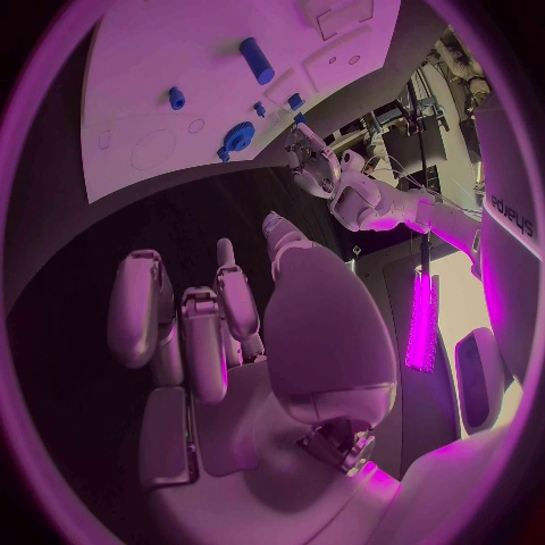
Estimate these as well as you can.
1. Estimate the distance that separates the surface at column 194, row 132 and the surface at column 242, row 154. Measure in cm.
19.1 centimetres
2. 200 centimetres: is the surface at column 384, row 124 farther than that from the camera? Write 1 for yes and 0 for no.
0
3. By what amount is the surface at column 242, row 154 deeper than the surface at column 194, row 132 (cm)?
17.1 centimetres
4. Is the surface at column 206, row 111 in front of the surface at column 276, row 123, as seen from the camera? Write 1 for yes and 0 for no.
1
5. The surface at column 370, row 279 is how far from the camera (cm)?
198.5 centimetres
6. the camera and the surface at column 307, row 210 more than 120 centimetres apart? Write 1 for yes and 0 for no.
1
